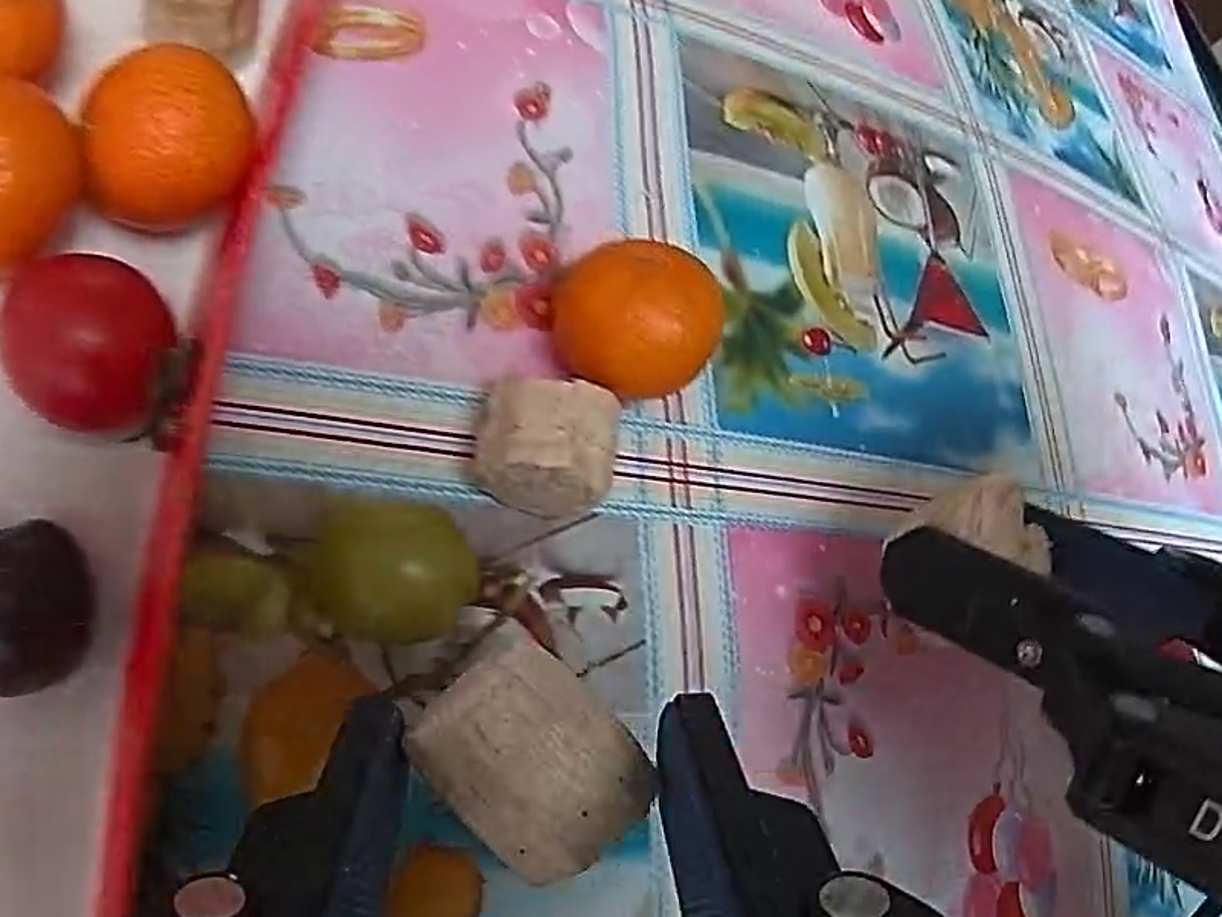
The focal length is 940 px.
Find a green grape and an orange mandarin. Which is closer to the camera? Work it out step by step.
Green grape: at (394, 571), depth ~ 15.3 cm
Orange mandarin: at (639, 315), depth ~ 18.0 cm
Comparison: 15.3 < 18.0
Answer: green grape
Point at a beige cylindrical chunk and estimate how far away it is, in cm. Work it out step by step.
Location: (528, 774)
Edges: (454, 815), (591, 686)
Apparent size = sqrt((591 - 454)**2 + (815 - 686)**2) = 188 px
Physical size ~ 2.4 cm
Depth = focal length * physical size / apparent size = 940 * 2.4 / 188 = 12.0 cm
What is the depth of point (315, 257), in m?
0.188
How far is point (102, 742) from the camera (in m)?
0.140
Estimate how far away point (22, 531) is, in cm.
12.8
